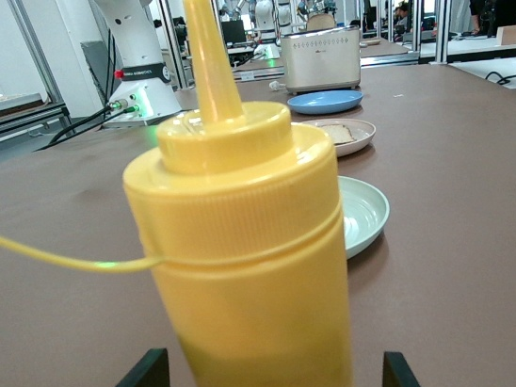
**Question:** how far is the yellow squeeze bottle at (254, 282) off the gripper line vertically in the hand cam
In cm, please.
**Answer:** 5.4 centimetres up

**Question:** What lateral offset do the fingertips have to make up to be aligned with the yellow squeeze bottle at (254, 282), in cm?
**Answer:** 0.2 centimetres to the left

